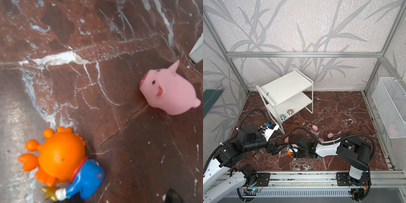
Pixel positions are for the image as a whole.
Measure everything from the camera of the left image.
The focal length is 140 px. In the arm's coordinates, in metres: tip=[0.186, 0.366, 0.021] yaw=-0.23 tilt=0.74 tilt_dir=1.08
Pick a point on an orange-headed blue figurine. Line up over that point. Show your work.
Orange-headed blue figurine: at (63, 161)
Spot straight below the gripper: (112, 190)
Gap right in the image ≈ -0.035 m
Gap up in the image ≈ 0.023 m
Image right, in the arm's axes = (cos(yaw), sin(yaw)) = (cos(-0.23), sin(-0.23)) = (0.974, -0.228)
Image up, in the arm's axes = (-sin(yaw), cos(yaw)) = (0.228, 0.974)
Move = gap right × image right + gap up × image up = -0.035 × (0.974, -0.228) + 0.023 × (0.228, 0.974) = (-0.029, 0.030) m
Target = tip + move = (0.186, 0.366) + (-0.029, 0.030) = (0.157, 0.396) m
Length of the move = √((-0.029)² + 0.030²) = 0.042 m
Lined up already (within 0.02 m)? 0.042 ≥ 0.02, so no
